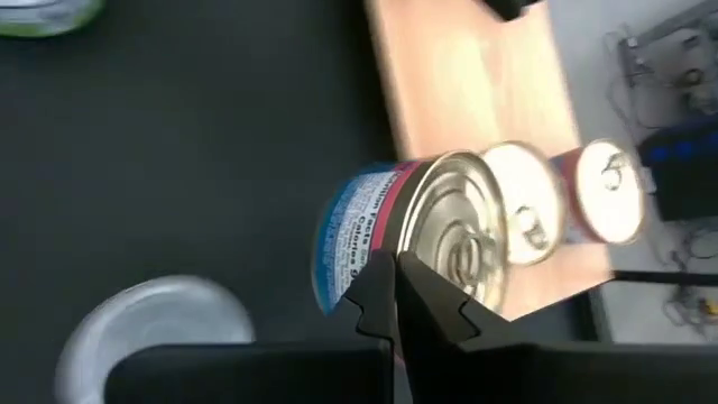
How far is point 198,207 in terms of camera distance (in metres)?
0.24

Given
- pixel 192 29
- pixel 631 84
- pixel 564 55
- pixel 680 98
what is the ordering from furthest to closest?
pixel 680 98 > pixel 631 84 > pixel 564 55 > pixel 192 29

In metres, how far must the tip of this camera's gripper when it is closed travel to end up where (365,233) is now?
0.01

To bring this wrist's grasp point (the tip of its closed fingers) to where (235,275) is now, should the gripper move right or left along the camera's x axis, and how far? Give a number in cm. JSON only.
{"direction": "left", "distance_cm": 9.7}

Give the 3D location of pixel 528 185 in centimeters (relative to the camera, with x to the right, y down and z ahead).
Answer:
(11.4, -1.2, 25.1)

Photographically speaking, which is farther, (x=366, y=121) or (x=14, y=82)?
(x=366, y=121)

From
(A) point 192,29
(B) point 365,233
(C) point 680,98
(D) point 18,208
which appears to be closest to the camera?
(B) point 365,233

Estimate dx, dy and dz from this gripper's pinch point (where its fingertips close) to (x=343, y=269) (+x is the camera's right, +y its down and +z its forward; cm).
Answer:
(-1.7, 0.4, 1.2)

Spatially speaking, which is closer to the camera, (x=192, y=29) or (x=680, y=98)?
(x=192, y=29)

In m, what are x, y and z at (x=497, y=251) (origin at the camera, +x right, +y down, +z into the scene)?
(0.050, 0.018, 0.137)

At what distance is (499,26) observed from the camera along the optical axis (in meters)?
0.32

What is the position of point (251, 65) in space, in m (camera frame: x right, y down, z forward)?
(-0.083, -0.102, 0.270)

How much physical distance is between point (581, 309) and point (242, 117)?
1.219ft

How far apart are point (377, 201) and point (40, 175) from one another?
20.9 cm

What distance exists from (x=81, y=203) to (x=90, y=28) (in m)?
0.11

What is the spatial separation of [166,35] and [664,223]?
2.54 m

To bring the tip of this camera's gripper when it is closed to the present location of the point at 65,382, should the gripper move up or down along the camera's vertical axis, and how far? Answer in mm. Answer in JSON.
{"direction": "down", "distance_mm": 68}

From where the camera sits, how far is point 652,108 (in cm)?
215.7

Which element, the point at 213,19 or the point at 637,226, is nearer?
the point at 213,19

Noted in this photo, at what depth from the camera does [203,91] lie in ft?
0.83

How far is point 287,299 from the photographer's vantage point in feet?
0.84

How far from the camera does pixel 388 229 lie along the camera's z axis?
0.11 m

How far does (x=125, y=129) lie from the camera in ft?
0.75

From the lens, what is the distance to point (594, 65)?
6.482ft

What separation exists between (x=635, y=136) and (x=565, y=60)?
2.063 feet

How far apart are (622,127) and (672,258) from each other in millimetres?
779

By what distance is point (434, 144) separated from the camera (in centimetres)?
27.5
